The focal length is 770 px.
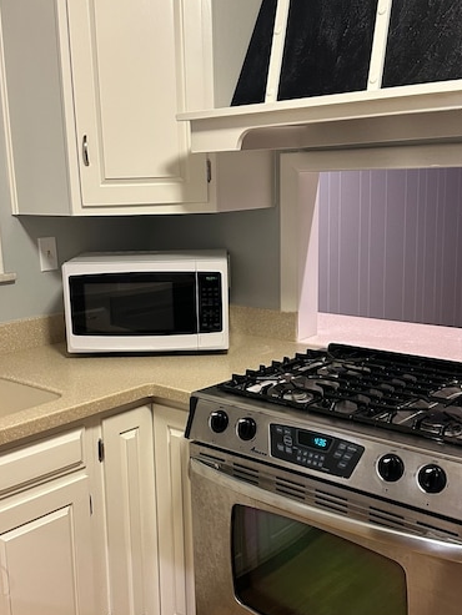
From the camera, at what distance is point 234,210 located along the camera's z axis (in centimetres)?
241

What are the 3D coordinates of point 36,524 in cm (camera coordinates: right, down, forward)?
(-51, 57, 197)

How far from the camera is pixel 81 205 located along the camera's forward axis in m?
2.34

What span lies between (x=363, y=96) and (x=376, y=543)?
1000 mm

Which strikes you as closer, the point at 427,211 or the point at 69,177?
the point at 69,177

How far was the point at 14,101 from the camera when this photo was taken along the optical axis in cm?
242

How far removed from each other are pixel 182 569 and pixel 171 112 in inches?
53.3

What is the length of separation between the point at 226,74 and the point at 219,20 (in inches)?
5.9

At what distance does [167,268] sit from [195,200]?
23 centimetres

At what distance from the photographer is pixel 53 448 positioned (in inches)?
77.9

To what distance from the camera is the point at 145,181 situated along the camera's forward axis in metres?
2.33

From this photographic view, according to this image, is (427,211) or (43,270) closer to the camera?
(43,270)

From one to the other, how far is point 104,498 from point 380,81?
1.32 m

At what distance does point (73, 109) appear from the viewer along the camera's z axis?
228cm

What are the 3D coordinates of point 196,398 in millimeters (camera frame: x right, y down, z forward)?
(-90, 240, 2005)

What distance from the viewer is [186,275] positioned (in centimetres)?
241

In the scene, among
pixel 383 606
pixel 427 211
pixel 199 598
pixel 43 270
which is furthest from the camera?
pixel 427 211

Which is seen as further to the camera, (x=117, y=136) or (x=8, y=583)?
(x=117, y=136)

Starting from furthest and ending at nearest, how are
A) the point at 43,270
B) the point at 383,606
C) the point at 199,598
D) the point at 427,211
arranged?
the point at 427,211, the point at 43,270, the point at 199,598, the point at 383,606

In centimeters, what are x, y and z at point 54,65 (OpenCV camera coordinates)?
(-52, -71, 228)

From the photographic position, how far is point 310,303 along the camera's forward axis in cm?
263

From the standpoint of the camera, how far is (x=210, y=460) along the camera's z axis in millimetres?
1976

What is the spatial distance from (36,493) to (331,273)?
88.6 inches
